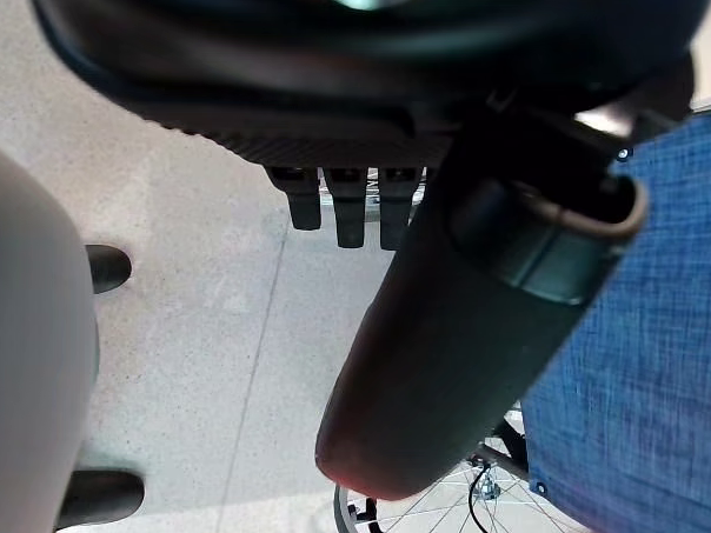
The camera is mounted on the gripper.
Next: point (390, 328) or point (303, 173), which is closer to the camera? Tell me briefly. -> Closer: point (390, 328)
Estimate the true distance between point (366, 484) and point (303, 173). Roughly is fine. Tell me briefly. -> Straight line: 9 centimetres.
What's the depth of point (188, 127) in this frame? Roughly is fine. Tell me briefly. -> Depth: 6 centimetres.
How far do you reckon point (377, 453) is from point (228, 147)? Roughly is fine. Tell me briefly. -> Just about 7 centimetres.
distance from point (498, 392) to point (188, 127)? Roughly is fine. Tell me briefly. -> 7 centimetres or so.
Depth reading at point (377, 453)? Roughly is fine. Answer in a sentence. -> The camera is 8 centimetres from point (377, 453).
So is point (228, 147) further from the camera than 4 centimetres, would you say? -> yes
